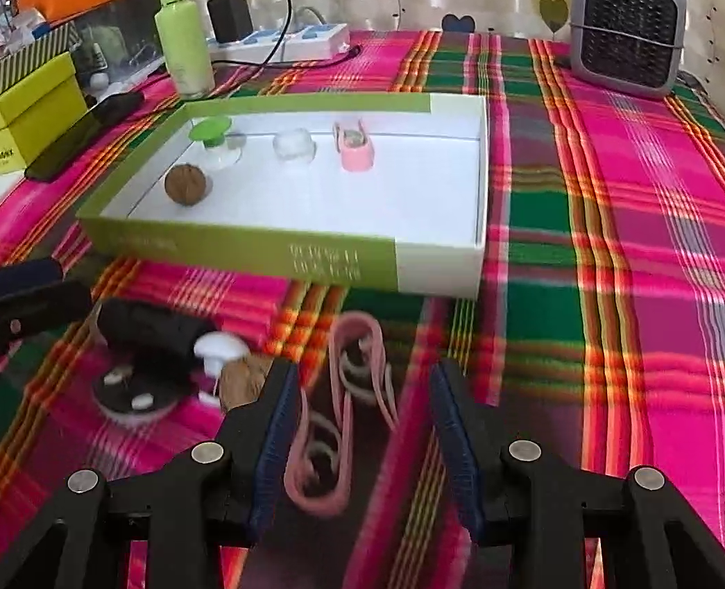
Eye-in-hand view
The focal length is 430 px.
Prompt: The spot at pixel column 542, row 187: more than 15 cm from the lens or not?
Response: Yes

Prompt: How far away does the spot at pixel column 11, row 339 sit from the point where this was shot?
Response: 12.2 cm

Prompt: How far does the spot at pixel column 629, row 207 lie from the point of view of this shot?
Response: 22.5 cm

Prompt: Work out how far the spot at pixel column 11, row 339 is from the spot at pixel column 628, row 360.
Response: 25.5 cm

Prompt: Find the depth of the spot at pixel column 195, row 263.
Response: 22.7 cm

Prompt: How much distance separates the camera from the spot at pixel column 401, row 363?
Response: 17.8 cm

